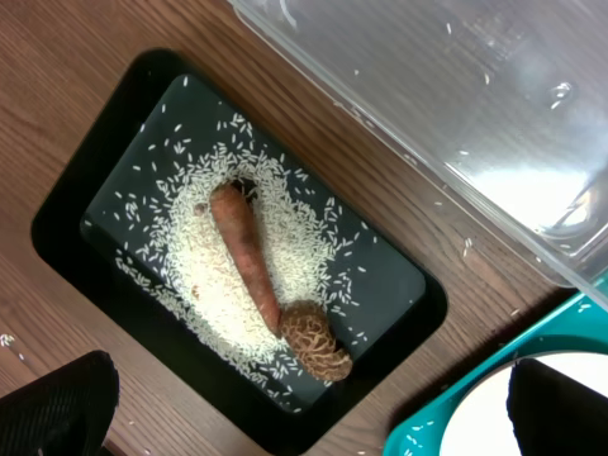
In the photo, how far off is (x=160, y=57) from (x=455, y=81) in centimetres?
20.4

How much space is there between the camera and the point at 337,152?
11.92 inches

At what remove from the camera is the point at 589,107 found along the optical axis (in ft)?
0.867

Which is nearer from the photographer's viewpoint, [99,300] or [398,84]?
[398,84]

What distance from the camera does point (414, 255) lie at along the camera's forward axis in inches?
12.08

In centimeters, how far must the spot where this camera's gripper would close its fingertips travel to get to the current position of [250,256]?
21.2

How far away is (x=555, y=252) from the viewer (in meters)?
0.283

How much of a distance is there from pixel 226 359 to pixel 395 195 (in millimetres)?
194

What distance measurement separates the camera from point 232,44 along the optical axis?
30.1cm

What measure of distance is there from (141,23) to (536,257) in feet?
1.110

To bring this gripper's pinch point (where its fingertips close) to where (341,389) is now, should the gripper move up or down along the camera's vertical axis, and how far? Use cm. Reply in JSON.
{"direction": "down", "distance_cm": 9.6}

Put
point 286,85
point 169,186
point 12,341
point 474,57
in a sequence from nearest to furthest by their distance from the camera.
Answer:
point 474,57
point 286,85
point 169,186
point 12,341

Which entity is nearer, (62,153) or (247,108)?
(247,108)

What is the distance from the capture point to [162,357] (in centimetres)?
32.4

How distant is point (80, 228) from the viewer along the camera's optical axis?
1.133ft

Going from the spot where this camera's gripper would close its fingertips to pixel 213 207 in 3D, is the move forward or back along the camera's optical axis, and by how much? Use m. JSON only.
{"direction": "forward", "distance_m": 0.203}

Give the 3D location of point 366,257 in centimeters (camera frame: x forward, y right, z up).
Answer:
(31.1, 4.8, -2.3)

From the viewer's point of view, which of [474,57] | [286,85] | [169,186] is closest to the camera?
[474,57]

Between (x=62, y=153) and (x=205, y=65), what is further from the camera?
(x=62, y=153)

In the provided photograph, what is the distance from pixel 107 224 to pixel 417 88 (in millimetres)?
265

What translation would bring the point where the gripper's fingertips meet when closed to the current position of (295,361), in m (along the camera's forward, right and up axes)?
(0.241, -0.008, -0.075)

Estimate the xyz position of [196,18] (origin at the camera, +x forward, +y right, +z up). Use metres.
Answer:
(0.302, -0.078, 0.153)

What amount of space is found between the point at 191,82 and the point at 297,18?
0.090 metres

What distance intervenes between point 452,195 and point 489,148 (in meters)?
0.040

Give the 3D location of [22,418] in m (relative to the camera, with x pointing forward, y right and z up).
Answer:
(0.067, -0.045, -0.031)

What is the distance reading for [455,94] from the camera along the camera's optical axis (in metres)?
0.277

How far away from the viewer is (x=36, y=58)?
0.329 meters
